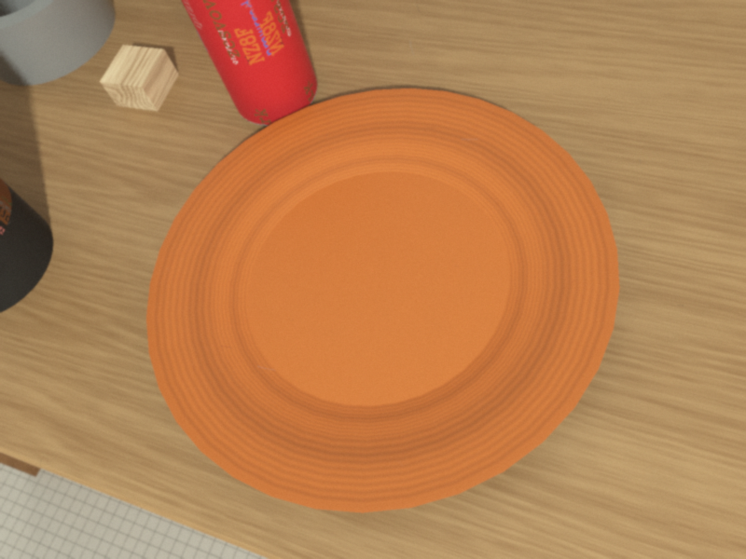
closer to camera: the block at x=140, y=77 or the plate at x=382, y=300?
the plate
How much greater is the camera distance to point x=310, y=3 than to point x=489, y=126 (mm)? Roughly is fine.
97 millimetres
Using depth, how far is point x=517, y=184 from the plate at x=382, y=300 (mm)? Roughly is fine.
92 millimetres
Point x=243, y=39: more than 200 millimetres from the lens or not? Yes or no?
yes
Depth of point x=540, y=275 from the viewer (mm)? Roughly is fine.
339 millimetres
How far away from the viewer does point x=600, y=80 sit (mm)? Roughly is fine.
401 millimetres
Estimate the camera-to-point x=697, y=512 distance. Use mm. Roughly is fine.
286 millimetres
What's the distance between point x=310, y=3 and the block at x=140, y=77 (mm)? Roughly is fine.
126 millimetres
